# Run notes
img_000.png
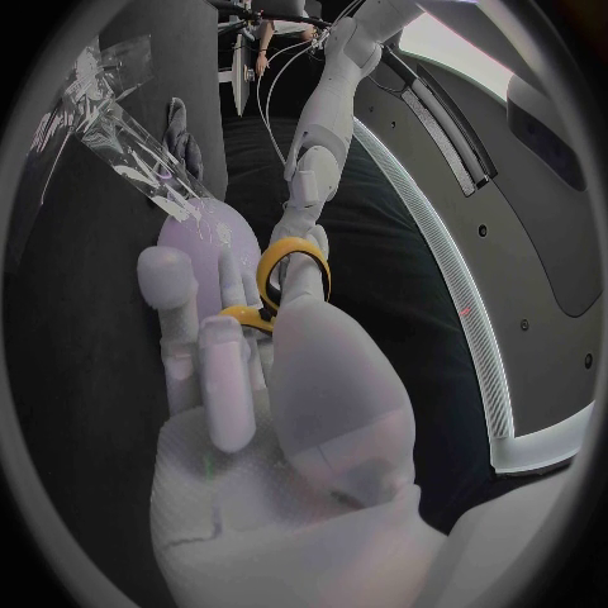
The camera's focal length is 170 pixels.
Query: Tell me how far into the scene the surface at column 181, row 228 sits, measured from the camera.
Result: Depth: 14.9 cm.
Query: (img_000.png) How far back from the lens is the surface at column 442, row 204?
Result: 105.5 cm from the camera.
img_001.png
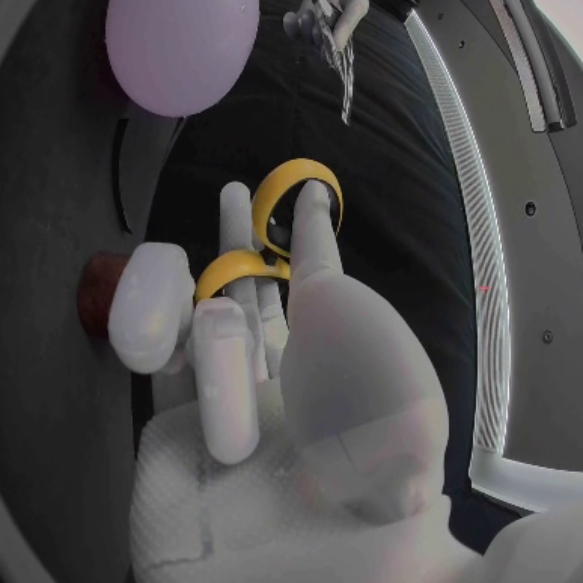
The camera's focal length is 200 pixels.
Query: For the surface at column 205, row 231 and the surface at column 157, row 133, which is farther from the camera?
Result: The surface at column 205, row 231 is the more distant one.
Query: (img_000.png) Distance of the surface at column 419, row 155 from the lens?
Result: About 115.1 cm from the camera.
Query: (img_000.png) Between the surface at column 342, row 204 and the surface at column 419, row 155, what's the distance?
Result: Just about 95.9 cm.
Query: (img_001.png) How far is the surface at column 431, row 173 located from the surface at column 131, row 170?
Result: That's roughly 146.4 cm.
